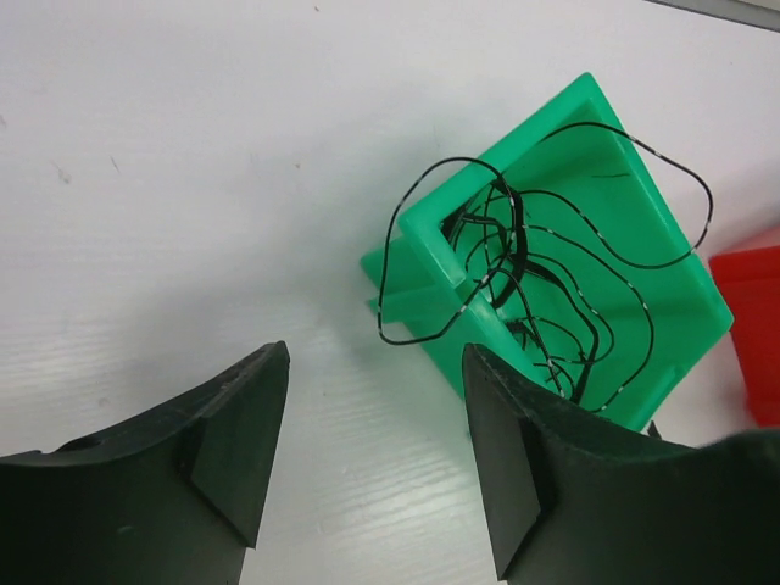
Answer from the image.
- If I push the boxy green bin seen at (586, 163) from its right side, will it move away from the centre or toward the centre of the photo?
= toward the centre
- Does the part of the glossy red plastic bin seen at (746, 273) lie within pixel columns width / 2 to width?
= yes
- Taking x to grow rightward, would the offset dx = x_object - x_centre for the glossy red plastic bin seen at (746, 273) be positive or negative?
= positive
